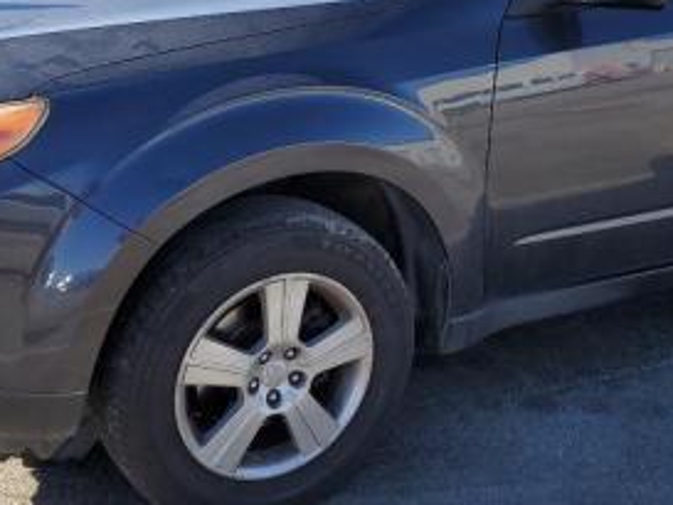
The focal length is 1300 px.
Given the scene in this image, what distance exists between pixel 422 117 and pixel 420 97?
48 millimetres

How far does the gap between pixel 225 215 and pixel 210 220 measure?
0.12ft

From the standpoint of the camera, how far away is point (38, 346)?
9.11ft

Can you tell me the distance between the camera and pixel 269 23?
301 centimetres

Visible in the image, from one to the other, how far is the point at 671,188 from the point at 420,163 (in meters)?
0.89

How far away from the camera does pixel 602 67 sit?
3.37 metres

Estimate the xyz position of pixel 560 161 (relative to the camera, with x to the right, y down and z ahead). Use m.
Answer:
(0.59, -0.24, 3.38)

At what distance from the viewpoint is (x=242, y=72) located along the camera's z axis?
2904 millimetres

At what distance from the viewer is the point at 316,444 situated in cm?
323

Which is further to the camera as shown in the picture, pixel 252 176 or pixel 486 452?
pixel 486 452

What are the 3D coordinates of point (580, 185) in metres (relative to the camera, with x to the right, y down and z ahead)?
(0.66, -0.18, 3.45)

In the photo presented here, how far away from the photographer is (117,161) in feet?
8.99

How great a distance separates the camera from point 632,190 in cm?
355

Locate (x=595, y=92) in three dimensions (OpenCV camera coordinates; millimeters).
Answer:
(682, -422, 3371)

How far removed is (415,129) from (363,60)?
209mm

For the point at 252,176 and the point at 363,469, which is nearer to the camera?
the point at 252,176

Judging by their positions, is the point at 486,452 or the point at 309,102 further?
the point at 486,452

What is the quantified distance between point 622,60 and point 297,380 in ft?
3.96

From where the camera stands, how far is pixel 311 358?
3.14m

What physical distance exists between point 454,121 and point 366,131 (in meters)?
0.27

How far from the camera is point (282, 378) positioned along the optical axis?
10.3ft
